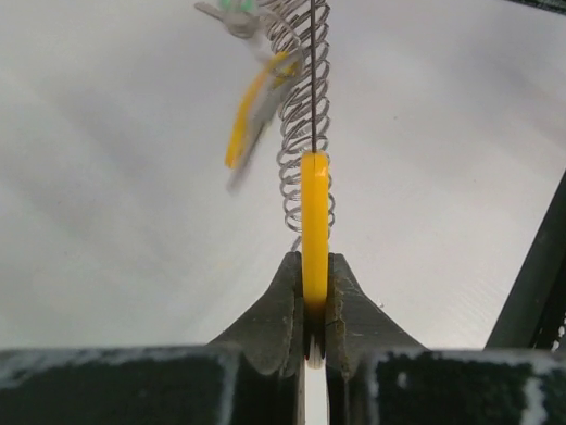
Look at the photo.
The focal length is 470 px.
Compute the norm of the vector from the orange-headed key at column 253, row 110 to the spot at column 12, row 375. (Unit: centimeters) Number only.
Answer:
31.8
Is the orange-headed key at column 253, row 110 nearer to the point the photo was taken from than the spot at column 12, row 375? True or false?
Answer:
False.
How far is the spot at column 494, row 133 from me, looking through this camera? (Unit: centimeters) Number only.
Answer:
37.5
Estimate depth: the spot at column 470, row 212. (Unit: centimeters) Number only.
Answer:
33.3
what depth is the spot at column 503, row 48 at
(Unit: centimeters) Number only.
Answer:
43.0
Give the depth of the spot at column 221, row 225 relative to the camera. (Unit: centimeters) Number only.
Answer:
29.5
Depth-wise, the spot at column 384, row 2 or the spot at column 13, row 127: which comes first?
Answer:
spot at column 13, row 127
